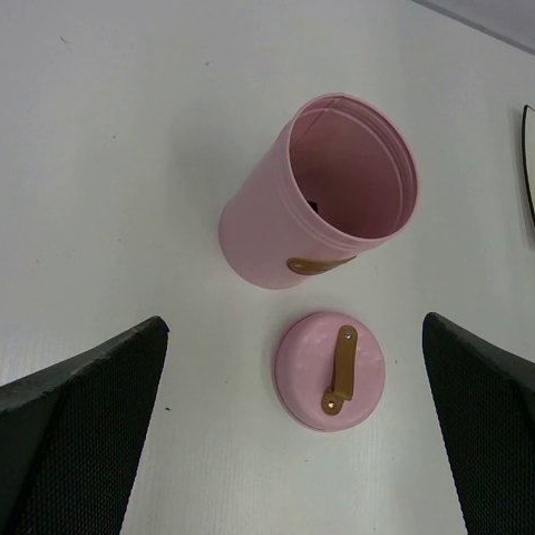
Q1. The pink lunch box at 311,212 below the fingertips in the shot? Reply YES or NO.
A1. NO

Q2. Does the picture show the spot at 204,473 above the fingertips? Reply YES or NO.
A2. NO

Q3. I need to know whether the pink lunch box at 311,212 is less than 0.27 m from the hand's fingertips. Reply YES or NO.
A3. YES

